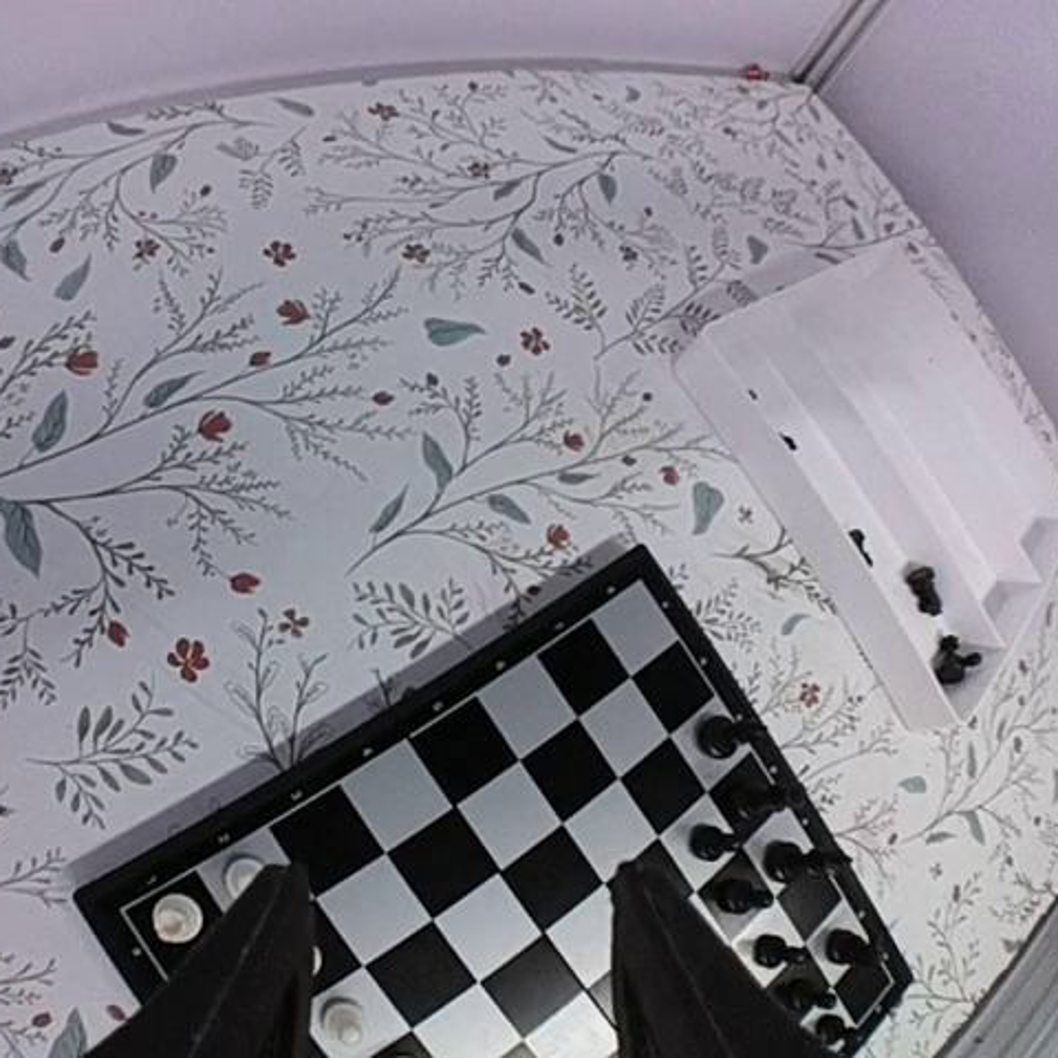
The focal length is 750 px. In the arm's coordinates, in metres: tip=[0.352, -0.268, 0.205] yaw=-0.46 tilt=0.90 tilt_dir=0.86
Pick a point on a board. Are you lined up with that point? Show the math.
Board: pixel (459, 832)
Spot straight below the gripper: (320, 852)
Gap right in the image ~ 0.052 m
Gap up in the image ~ 0.009 m
Image right, in the arm's axes = (cos(yaw), sin(yaw)) = (cos(-0.46), sin(-0.46)) = (0.896, -0.444)
Image up, in the arm's axes = (-sin(yaw), cos(yaw)) = (0.444, 0.896)
Move = gap right * image right + gap up * image up = 0.052 * (0.896, -0.444) + 0.009 * (0.444, 0.896) = (0.051, -0.015) m
Goal = tip + move = (0.352, -0.268) + (0.051, -0.015) = (0.403, -0.283) m
Distance to move = sqrt(0.051**2 + (-0.015)**2) = 0.053 m
Lined up (within 0.02 m)? 0.053 >= 0.02, so no
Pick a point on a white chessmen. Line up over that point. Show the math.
White chessmen: pixel (175, 913)
Spot straight below the gripper: (320, 852)
Gap right in the image ~ -0.053 m
Gap up in the image ~ -0.026 m
Image right, in the arm's axes = (cos(yaw), sin(yaw)) = (cos(-0.46), sin(-0.46)) = (0.896, -0.444)
Image up, in the arm's axes = (-sin(yaw), cos(yaw)) = (0.444, 0.896)
Move = gap right * image right + gap up * image up = -0.053 * (0.896, -0.444) + (-0.026) * (0.444, 0.896) = (-0.059, 0.000) m
Goal = tip + move = (0.352, -0.268) + (-0.059, 0.000) = (0.293, -0.268) m
Distance to move = sqrt((-0.059)**2 + 0.000**2) = 0.059 m
Lined up before moving (within 0.02 m)? 0.059 >= 0.02, so no
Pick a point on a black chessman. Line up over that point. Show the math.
Black chessman: pixel (719, 737)
Spot straight below the gripper: (320, 852)
Gap right in the image ~ 0.170 m
Gap up in the image ~ 0.045 m
Image right, in the arm's axes = (cos(yaw), sin(yaw)) = (cos(-0.46), sin(-0.46)) = (0.896, -0.444)
Image up, in the arm's axes = (-sin(yaw), cos(yaw)) = (0.444, 0.896)
Move = gap right * image right + gap up * image up = 0.170 * (0.896, -0.444) + 0.045 * (0.444, 0.896) = (0.172, -0.035) m
Goal = tip + move = (0.352, -0.268) + (0.172, -0.035) = (0.524, -0.303) m
Distance to move = sqrt(0.172**2 + (-0.035)**2) = 0.176 m
Lined up before moving (within 0.02 m)? 0.176 >= 0.02, so no
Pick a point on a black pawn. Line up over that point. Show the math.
Black pawn: pixel (739, 898)
Spot straight below the gripper: (320, 852)
Gap right in the image ~ 0.176 m
Gap up in the image ~ -0.028 m
Image right, in the arm's axes = (cos(yaw), sin(yaw)) = (cos(-0.46), sin(-0.46)) = (0.896, -0.444)
Image up, in the arm's axes = (-sin(yaw), cos(yaw)) = (0.444, 0.896)
Move = gap right * image right + gap up * image up = 0.176 * (0.896, -0.444) + (-0.028) * (0.444, 0.896) = (0.145, -0.103) m
Goal = tip + move = (0.352, -0.268) + (0.145, -0.103) = (0.497, -0.371) m
Distance to move = sqrt(0.145**2 + (-0.103)**2) = 0.178 m
Lined up before moving (within 0.02 m)? 0.178 >= 0.02, so no
